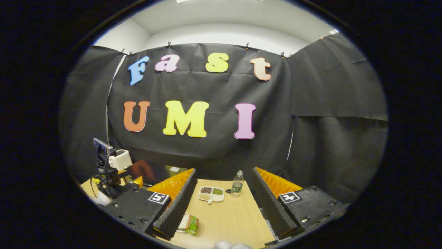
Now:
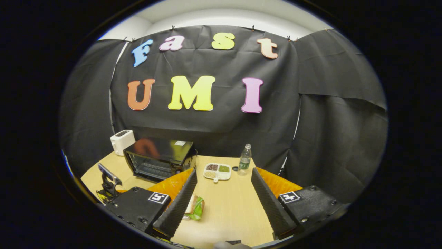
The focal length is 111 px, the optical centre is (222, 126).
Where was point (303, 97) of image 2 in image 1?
[296, 119]
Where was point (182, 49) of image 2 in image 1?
[177, 71]
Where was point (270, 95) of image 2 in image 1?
[262, 120]
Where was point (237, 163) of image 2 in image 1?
[230, 186]
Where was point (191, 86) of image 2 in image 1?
[185, 112]
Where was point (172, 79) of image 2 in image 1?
[166, 104]
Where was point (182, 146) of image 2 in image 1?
[176, 172]
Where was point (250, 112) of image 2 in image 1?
[243, 138]
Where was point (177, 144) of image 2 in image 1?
[172, 170]
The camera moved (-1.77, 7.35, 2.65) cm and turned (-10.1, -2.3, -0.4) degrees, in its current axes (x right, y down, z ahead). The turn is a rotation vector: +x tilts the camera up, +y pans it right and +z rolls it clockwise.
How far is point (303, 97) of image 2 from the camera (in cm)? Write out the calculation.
Match in image 1: (296, 119)
Lens distortion: too large to triangulate
Depth by eye ≈ 74.1 cm
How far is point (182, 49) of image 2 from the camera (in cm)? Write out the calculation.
Match in image 1: (177, 71)
Lens distortion: too large to triangulate
Depth by eye ≈ 66.9 cm
